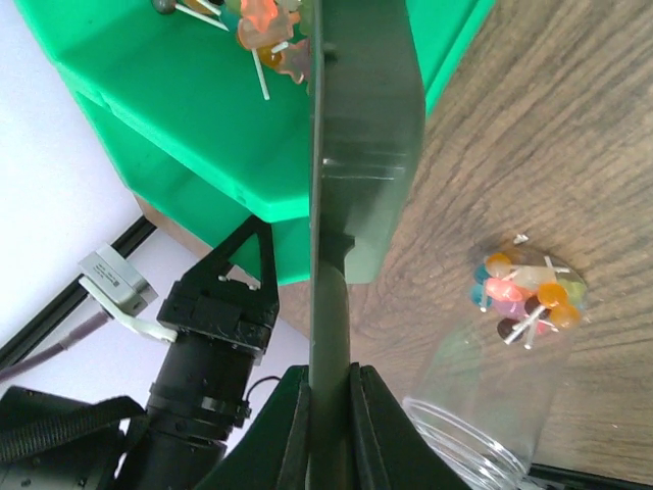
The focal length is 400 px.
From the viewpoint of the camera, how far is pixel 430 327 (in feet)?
1.24

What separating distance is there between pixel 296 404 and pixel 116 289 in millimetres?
222

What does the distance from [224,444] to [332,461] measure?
0.679 feet

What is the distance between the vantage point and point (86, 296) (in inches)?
28.20

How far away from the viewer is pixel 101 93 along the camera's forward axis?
0.19m

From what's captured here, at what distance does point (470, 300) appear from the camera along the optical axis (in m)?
0.24

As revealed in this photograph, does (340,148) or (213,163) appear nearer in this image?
(340,148)

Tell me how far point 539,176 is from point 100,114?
0.24m

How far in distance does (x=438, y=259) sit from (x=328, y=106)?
8.83 inches

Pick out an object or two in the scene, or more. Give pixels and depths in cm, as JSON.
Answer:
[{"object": "grey-green scoop", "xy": [362, 123], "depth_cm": 7.9}]

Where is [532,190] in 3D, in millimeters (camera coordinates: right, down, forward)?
(101, -26, 192)

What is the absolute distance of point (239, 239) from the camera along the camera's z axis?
0.28 m

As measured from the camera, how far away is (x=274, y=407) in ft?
0.23

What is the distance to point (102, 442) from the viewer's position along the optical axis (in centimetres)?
20.7

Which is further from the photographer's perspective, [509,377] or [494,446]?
[509,377]

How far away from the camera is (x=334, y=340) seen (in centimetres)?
8.4

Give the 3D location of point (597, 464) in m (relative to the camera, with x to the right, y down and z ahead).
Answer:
(0.274, 0.221, 0.396)

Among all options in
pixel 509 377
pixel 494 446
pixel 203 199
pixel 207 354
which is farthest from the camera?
pixel 203 199
